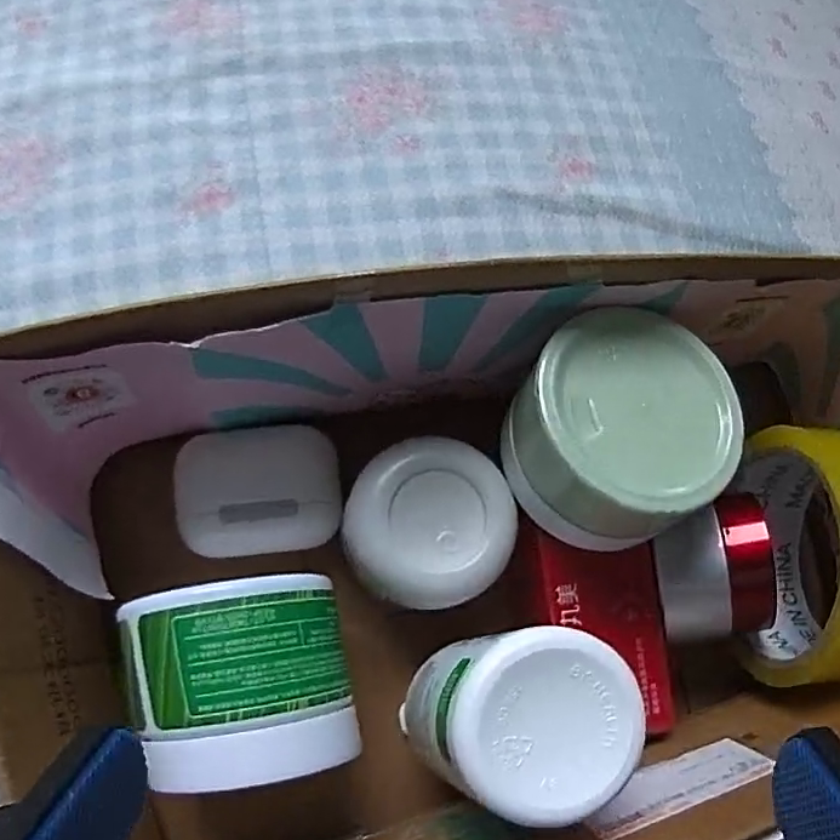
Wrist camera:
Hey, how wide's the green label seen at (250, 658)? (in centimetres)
Roughly 3.1 cm.
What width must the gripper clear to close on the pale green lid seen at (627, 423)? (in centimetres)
Roughly 6.7 cm.
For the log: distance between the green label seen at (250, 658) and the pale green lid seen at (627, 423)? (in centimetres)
Roughly 12.4 cm.
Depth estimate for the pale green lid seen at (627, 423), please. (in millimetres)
Roughly 212 mm.
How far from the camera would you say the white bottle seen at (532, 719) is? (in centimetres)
Roughly 16.9 cm.
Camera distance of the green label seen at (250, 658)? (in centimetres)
Roughly 18.9 cm.
